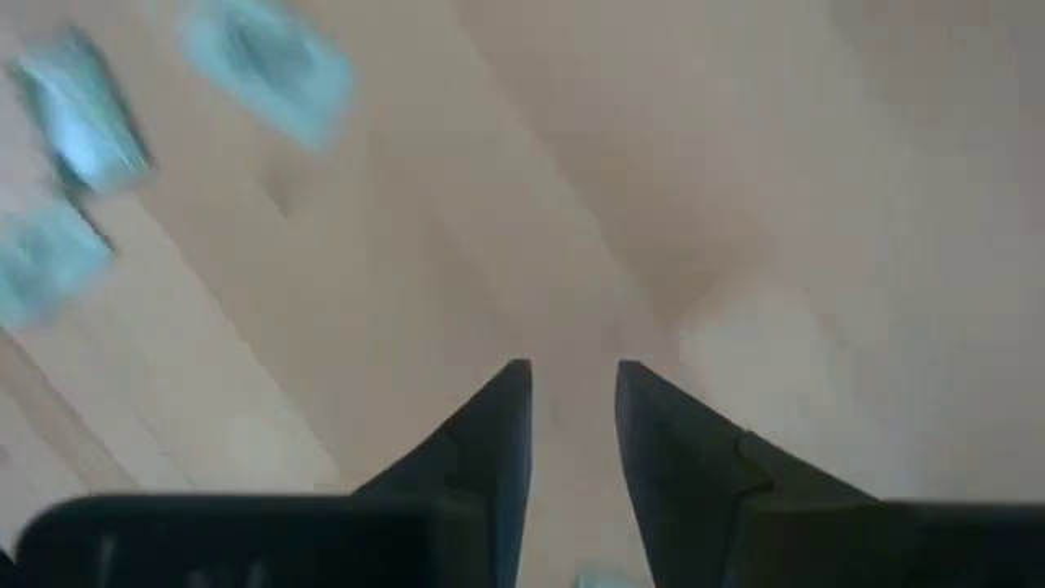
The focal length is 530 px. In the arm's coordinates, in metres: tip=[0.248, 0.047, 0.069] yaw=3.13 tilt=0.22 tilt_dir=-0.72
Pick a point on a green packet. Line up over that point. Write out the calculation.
Green packet: at (59, 71)
Where the gripper would land: (591, 298)
Error right in the picture: about -0.199 m
Error up in the picture: about 0.081 m
Picture right, in the arm's axes = (cos(yaw), sin(yaw)) = (cos(3.13), sin(3.13)) = (-1.000, 0.012)
Picture up, in the arm's axes = (-sin(yaw), cos(yaw)) = (-0.012, -1.000)
Move = error right * picture right + error up * picture up = -0.199 * (-1.000, 0.012) + 0.081 * (-0.012, -1.000) = (0.198, -0.083) m
New position = tip + move = (0.248, 0.047) + (0.198, -0.083) = (0.446, -0.036) m
Length of the move = sqrt(0.198^2 + (-0.083)^2) = 0.215 m
Lined up before moving (within 0.02 m)? 0.215 >= 0.02, so no
